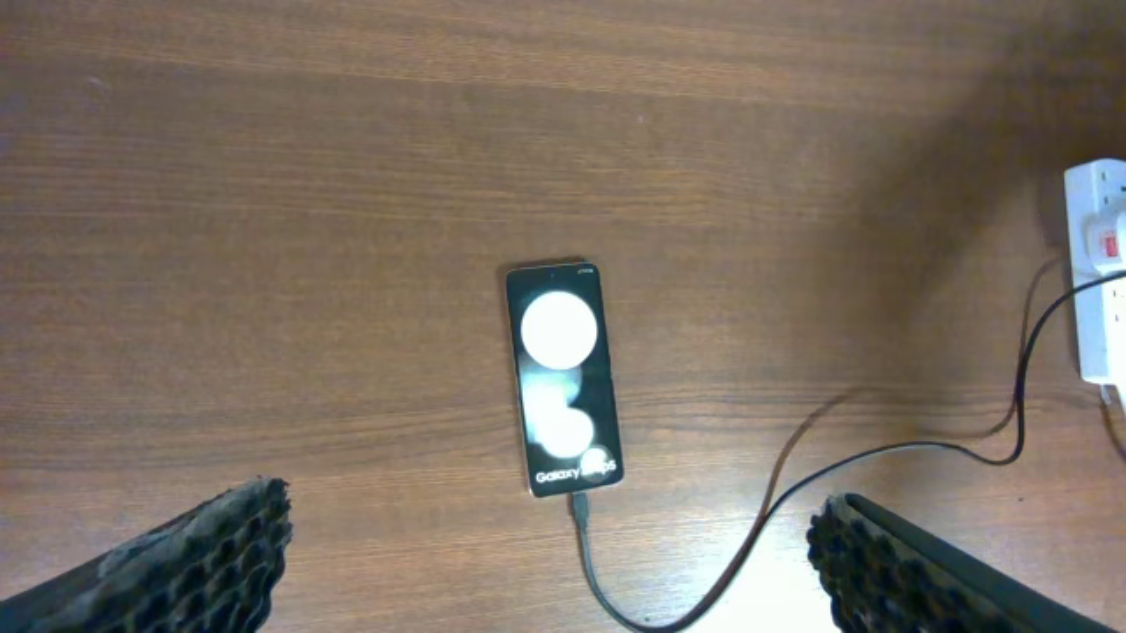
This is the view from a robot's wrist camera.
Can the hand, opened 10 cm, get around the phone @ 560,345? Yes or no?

Yes.

